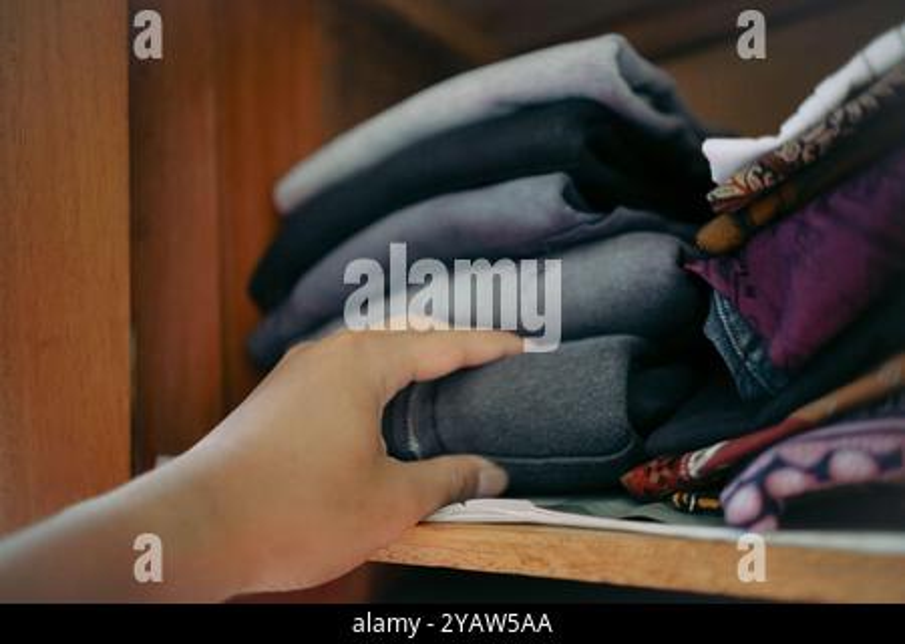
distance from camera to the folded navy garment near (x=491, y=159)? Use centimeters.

53.2 cm

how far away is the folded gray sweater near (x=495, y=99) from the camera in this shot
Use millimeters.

542 mm

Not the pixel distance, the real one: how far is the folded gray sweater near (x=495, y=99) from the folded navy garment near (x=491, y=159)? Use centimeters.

3.9 cm

